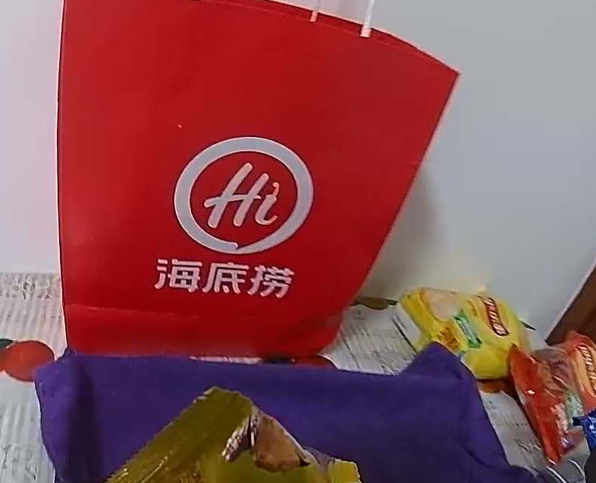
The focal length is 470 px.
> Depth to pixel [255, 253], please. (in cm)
31.6 centimetres
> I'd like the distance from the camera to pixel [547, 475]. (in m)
0.340 metres
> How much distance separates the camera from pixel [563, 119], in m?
0.466 metres
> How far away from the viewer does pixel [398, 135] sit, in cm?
29.0 centimetres
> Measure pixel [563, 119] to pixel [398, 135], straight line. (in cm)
31.3 centimetres
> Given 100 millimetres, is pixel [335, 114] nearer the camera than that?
no
